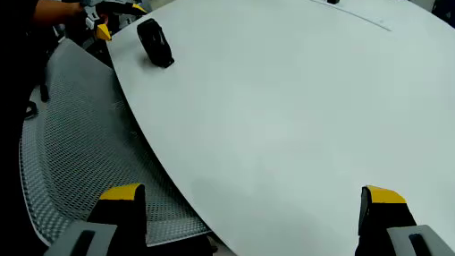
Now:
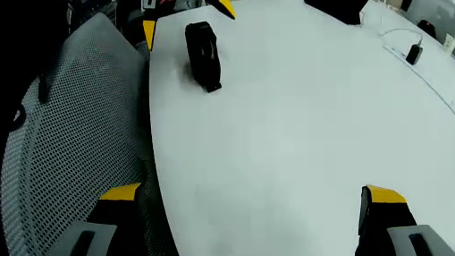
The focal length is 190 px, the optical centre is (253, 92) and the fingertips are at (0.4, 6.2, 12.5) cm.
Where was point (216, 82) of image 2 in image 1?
[170, 59]
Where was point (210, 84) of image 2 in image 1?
[165, 63]
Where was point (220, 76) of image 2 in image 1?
[172, 55]
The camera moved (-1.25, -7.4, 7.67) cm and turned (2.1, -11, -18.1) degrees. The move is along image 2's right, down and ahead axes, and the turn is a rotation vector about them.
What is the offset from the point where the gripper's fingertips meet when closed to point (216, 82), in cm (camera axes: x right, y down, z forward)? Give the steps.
Same point in image 1: (170, 59)
Lens distortion: too large to triangulate
Depth ≈ 29.0 cm
Right of the camera = (x - centre x) · depth / focal length = (216 - 253) · 29.0 / 190 = -5.6 cm
Down from the camera = (y - centre y) · depth / focal length = (82 - 92) · 29.0 / 190 = -1.5 cm
From the fingertips = (right, down, depth) - fingertips = (-5.6, -1.5, 29.0) - (0.4, 6.2, 12.5) = (-6.0, -7.7, 16.5) cm
Between the fingers? no
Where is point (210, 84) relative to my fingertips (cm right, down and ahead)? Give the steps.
Same point in image 1: (165, 63)
Lens distortion: too large to triangulate
Depth ≈ 28.8 cm
Right of the camera = (x - centre x) · depth / focal length = (210 - 253) · 28.8 / 190 = -6.5 cm
Down from the camera = (y - centre y) · depth / focal length = (84 - 92) · 28.8 / 190 = -1.2 cm
From the fingertips = (right, down, depth) - fingertips = (-6.5, -1.2, 28.8) - (0.4, 6.2, 12.5) = (-6.9, -7.4, 16.3) cm
Between the fingers? no
